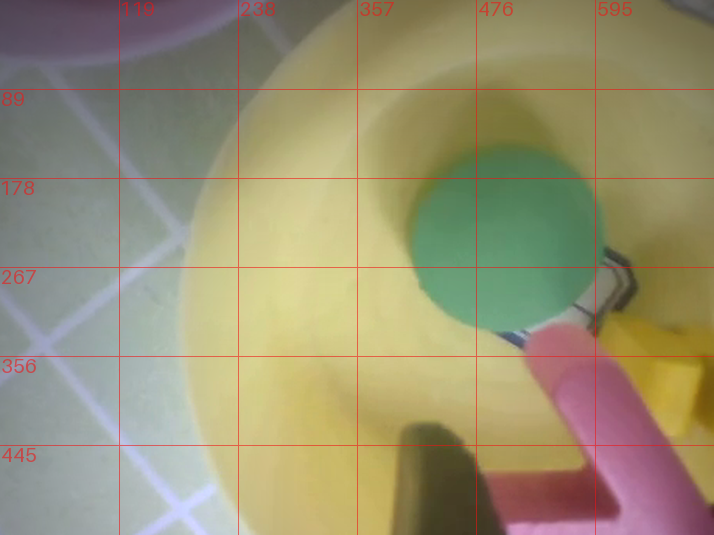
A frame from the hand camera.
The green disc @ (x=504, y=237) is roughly 0.04 metres across.
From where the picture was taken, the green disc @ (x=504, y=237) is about 0.18 metres away.
